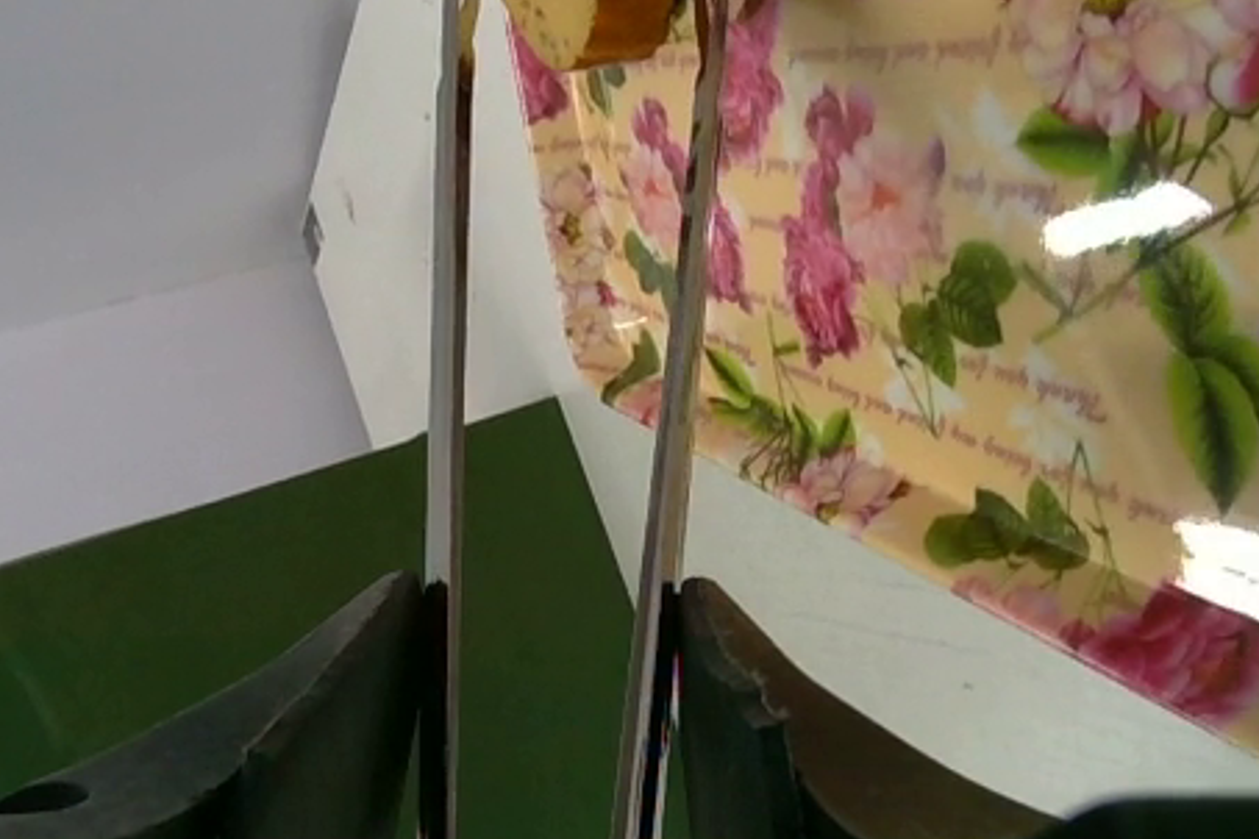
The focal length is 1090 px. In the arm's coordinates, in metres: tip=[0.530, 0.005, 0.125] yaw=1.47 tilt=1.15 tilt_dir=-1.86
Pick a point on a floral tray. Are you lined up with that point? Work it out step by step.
Floral tray: pixel (1099, 318)
Spot straight below the gripper: (1113, 411)
Offset right in the picture ≈ -0.008 m
Offset up in the picture ≈ 0.013 m
Picture right, in the arm's axes = (cos(yaw), sin(yaw)) = (cos(1.47), sin(1.47)) = (0.101, 0.995)
Picture up, in the arm's axes = (-sin(yaw), cos(yaw)) = (-0.995, 0.101)
Move = offset right × picture right + offset up × picture up = -0.008 × (0.101, 0.995) + 0.013 × (-0.995, 0.101) = (-0.014, -0.007) m
Goal = tip + move = (0.530, 0.005) + (-0.014, -0.007) = (0.516, -0.002) m
Distance to move = √((-0.014)² + (-0.007)²) = 0.016 m
Lined up (within 0.02 m)? 0.016 < 0.02, so yes
